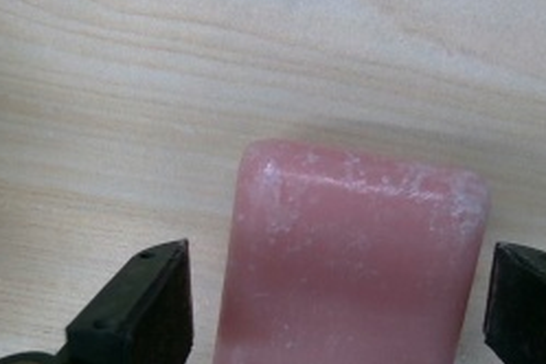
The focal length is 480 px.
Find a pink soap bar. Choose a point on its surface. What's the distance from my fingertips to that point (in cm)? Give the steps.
Where the fingertips would meet: pixel (335, 270), depth ≈ 11.2 cm
Pink soap bar: pixel (358, 229), depth ≈ 9.7 cm
Forward = object depth - fingertip depth = 9.7 - 11.2 = -1.5 cm
Right of the fingertips ≈ 0.4 cm
Down from the fingertips ≈ -0.9 cm
Straight-line distance = sqrt(forward^2 + right^2 + down^2) = sqrt((-1.5)^2 + 0.4^2 + (-0.9)^2) = 1.8 cm
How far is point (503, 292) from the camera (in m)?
0.092
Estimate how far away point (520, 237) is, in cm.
12.2
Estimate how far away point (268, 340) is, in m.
0.102
